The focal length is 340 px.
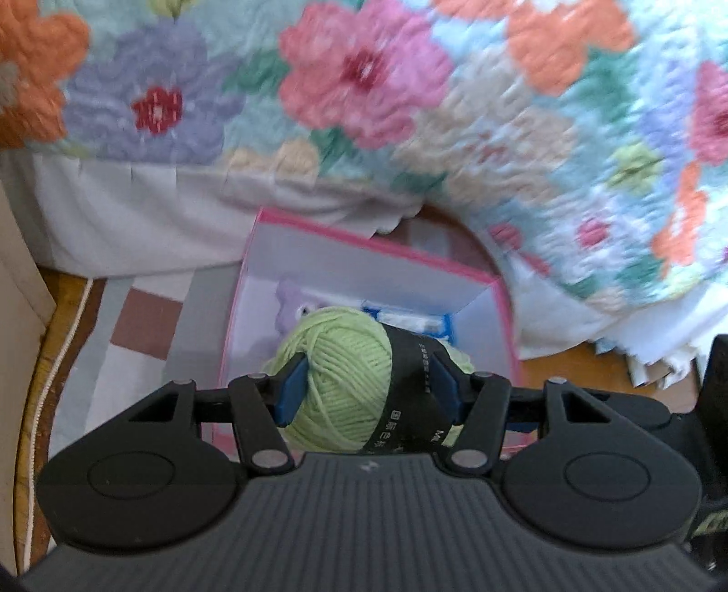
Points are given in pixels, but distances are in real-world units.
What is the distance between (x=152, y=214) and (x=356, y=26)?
25.7cm

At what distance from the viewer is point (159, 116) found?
22.0 cm

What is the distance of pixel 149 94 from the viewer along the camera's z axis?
198mm

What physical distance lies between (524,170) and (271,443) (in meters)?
0.305

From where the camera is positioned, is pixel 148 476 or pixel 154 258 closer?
pixel 148 476

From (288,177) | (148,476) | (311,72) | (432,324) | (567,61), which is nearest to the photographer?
(148,476)

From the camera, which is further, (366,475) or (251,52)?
(251,52)

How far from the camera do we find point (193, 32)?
176mm

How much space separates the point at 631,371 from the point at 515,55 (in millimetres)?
849

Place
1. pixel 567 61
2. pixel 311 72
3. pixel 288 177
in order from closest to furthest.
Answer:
pixel 567 61 < pixel 311 72 < pixel 288 177

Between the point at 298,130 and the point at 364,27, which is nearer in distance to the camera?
the point at 364,27

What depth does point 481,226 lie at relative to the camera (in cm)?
37.8

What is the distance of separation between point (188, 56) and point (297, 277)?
26.1 centimetres

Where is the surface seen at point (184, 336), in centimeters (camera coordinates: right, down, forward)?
(-18.6, 5.3, 30.6)

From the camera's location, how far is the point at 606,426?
6.1 cm

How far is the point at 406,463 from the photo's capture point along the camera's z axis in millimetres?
61

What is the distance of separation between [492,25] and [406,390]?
25.7 centimetres

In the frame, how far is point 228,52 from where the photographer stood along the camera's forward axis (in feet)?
0.666

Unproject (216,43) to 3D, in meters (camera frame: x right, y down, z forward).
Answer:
(-0.116, -0.184, 0.192)

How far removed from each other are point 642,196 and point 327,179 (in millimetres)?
339

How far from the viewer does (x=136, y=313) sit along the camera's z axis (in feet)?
0.957

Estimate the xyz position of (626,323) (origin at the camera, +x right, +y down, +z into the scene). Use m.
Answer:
(0.522, 0.078, 0.538)

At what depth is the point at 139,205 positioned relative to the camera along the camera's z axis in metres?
0.268
